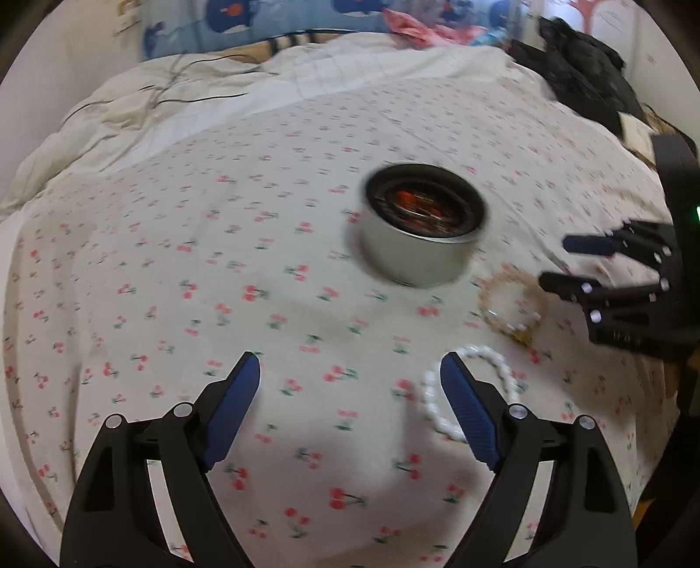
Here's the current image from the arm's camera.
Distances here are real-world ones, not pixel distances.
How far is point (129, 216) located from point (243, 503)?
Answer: Roughly 31.9 centimetres in a straight line.
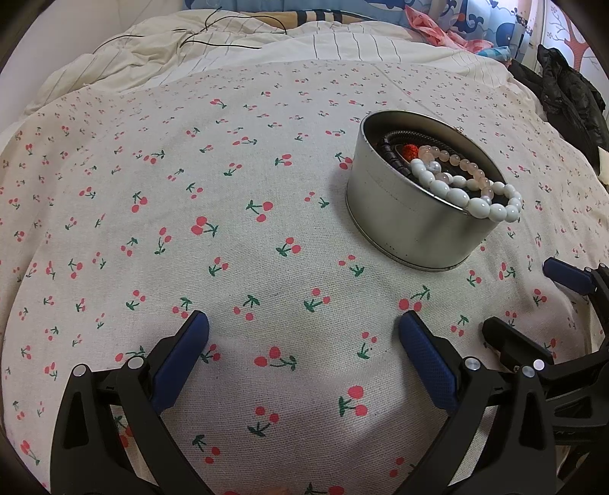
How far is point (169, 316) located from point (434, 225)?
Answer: Roughly 13.4 centimetres in a straight line.
